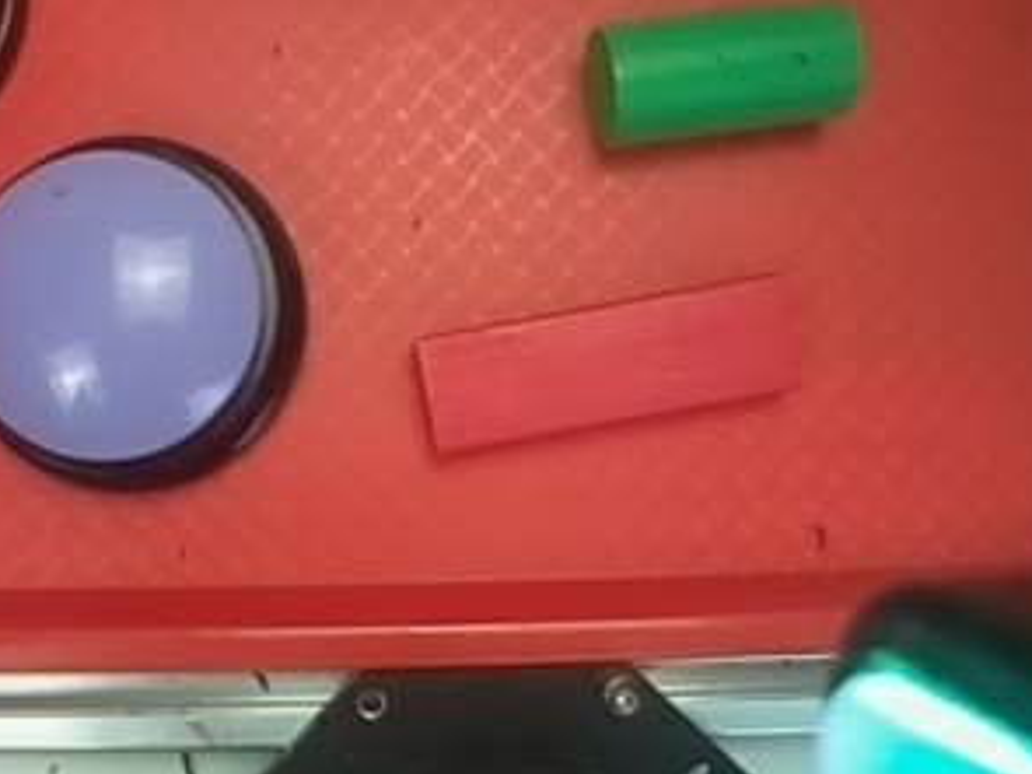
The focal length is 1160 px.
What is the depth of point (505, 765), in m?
0.264
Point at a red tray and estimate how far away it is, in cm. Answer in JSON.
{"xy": [991, 509], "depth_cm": 28.9}
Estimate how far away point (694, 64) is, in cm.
26.5
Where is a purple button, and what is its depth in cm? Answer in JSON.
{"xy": [117, 309], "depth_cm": 25.2}
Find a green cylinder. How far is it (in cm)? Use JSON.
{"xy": [725, 71], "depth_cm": 26.5}
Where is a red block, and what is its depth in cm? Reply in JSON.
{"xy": [606, 362], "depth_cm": 27.7}
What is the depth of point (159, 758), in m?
0.282
